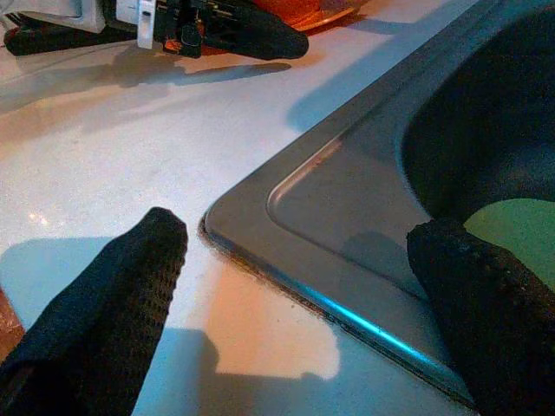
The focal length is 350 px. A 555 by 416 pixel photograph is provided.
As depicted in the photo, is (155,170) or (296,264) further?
(155,170)

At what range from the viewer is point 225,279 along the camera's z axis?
0.405 ft

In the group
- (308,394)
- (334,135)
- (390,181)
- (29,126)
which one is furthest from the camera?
(29,126)

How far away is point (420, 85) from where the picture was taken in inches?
7.98

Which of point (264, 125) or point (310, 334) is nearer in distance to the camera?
point (310, 334)

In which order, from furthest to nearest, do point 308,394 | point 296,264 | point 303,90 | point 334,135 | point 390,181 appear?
1. point 303,90
2. point 334,135
3. point 390,181
4. point 296,264
5. point 308,394

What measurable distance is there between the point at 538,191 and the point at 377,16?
231 millimetres

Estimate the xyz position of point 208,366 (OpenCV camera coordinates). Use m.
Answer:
(-0.021, 0.049, 0.103)

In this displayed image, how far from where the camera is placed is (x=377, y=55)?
9.66 inches

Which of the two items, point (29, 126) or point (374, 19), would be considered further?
point (374, 19)

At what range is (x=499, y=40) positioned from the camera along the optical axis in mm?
266

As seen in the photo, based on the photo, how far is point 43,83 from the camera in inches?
12.10

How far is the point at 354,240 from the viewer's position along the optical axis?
0.124 metres

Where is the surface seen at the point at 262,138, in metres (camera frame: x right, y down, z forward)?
(-0.009, -0.035, 0.189)

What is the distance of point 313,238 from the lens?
127mm

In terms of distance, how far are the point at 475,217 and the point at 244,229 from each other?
0.888 ft

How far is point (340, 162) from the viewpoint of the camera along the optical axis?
0.520 ft

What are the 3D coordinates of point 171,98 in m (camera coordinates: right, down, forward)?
(-0.076, -0.075, 0.246)

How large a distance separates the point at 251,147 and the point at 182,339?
104 mm

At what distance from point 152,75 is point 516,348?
0.951 ft

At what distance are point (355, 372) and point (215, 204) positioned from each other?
0.085 m

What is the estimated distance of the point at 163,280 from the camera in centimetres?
8.2

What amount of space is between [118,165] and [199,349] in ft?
0.415
